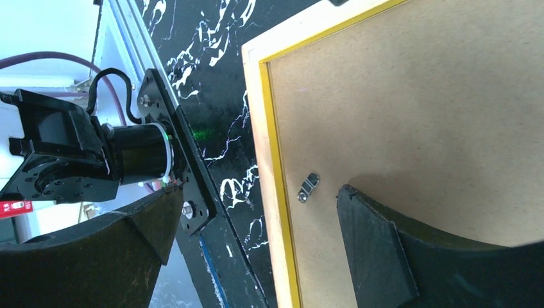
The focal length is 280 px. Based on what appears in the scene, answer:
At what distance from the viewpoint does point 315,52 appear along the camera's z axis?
15.5cm

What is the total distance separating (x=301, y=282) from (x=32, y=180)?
0.214 meters

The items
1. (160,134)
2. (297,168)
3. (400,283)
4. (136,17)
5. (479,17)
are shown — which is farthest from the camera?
(136,17)

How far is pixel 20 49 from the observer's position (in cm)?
44.7

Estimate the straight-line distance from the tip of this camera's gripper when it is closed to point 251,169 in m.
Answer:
0.078

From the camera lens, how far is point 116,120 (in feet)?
1.456

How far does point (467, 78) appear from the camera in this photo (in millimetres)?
107

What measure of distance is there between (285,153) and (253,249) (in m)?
0.104

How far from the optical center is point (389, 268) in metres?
0.085

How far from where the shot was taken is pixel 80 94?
523 mm

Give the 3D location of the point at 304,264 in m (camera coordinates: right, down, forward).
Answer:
(0.021, 0.071, 0.183)

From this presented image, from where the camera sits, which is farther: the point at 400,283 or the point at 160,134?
the point at 160,134

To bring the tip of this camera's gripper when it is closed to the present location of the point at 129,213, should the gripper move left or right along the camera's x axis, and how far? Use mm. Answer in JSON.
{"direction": "left", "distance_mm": 43}

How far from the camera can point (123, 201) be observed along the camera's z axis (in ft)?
1.532

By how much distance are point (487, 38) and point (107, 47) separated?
514mm

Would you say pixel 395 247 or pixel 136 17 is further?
pixel 136 17

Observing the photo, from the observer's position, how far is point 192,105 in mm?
279

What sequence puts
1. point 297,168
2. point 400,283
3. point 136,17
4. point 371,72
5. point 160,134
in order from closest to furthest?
point 400,283 < point 371,72 < point 297,168 < point 160,134 < point 136,17

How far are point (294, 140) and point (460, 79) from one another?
0.303ft

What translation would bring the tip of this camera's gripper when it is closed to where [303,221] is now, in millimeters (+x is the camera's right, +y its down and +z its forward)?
(28, 24, 29)

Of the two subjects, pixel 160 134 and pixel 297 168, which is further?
pixel 160 134

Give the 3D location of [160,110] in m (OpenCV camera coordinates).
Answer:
(-0.130, -0.054, 0.322)

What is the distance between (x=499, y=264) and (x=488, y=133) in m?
0.079

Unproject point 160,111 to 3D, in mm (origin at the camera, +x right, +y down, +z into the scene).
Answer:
(-131, -52, 323)

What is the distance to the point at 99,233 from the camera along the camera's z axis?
7.9 cm

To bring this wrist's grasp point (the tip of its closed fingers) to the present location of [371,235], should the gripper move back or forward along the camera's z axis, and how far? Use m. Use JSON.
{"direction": "back", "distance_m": 0.050}

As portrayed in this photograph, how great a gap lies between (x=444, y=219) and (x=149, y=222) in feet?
0.403
